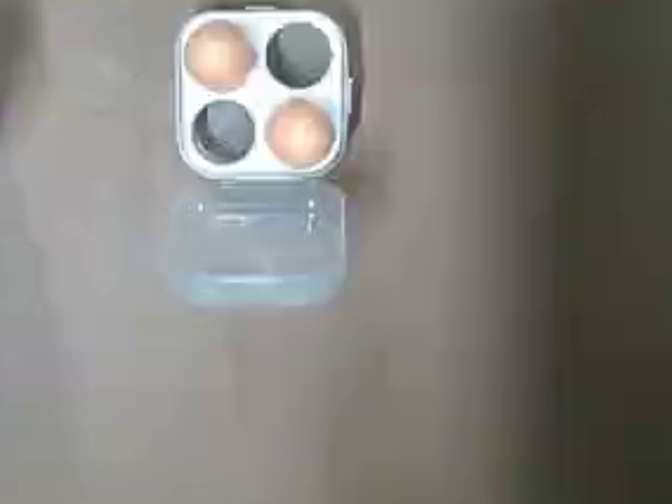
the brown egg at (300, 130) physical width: 4.0 cm
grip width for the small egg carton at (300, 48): 10.7 cm
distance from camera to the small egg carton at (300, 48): 55.8 cm
